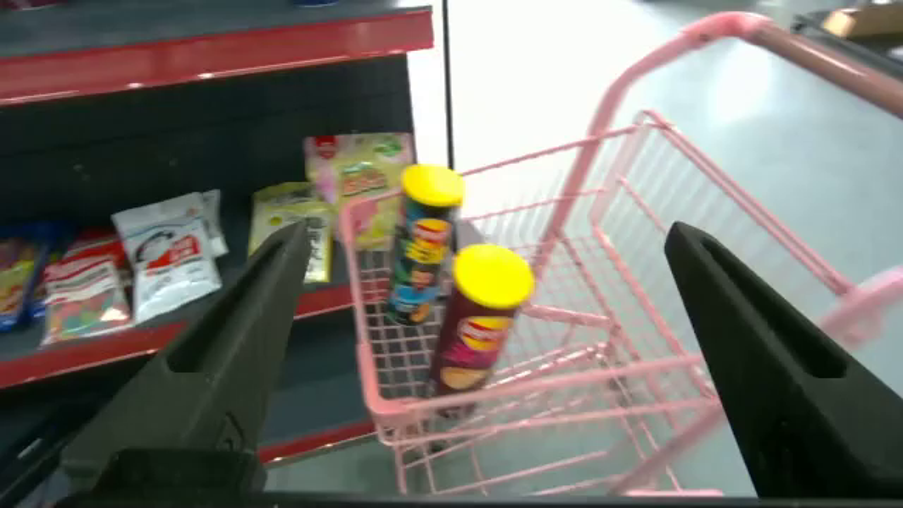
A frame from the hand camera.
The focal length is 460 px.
What's the z-distance of the multicoloured can at (431, 182) from the camera?
46.8 centimeters
Tell me if the multicoloured can at (431, 182) is wider than 10 centimeters.
no
